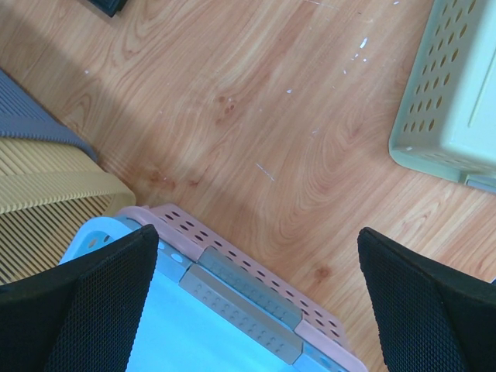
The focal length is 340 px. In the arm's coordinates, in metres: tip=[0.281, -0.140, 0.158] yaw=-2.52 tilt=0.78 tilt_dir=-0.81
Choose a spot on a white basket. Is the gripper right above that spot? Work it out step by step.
White basket: pixel (486, 125)
Where the gripper would land: (282, 194)
Offset right in the picture ≈ 0.123 m
Offset up in the picture ≈ 0.053 m
Picture right, in the arm's axes = (cos(yaw), sin(yaw)) = (cos(-2.52), sin(-2.52)) = (-0.813, -0.582)
Picture up, in the arm's axes = (-sin(yaw), cos(yaw)) = (0.582, -0.813)
Move = offset right × picture right + offset up × picture up = 0.123 × (-0.813, -0.582) + 0.053 × (0.582, -0.813) = (-0.069, -0.115) m
Goal = tip + move = (0.281, -0.140) + (-0.069, -0.115) = (0.212, -0.255) m
Distance to move = √((-0.069)² + (-0.115)²) = 0.134 m
Lined up (within 0.02 m)? 0.134 ≥ 0.02, so no
